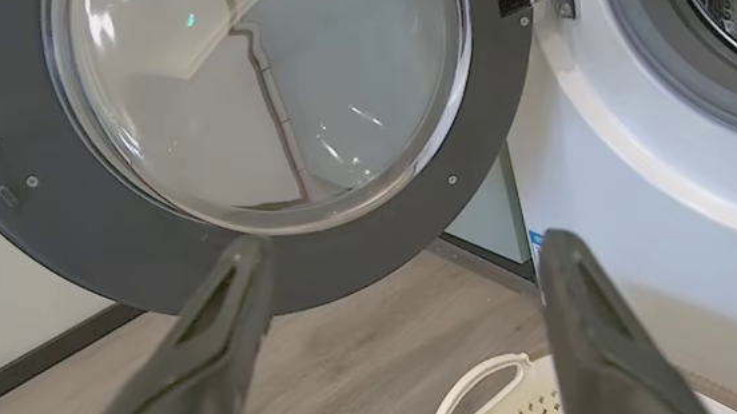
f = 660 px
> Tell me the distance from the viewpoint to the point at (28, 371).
110.0 centimeters.
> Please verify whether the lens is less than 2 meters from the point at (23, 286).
Yes.
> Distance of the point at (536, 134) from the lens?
66.6 centimeters.
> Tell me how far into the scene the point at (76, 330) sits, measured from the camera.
112.9 centimeters.
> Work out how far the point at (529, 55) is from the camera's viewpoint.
56.6 centimeters.
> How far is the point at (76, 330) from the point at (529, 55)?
91.2 centimeters.
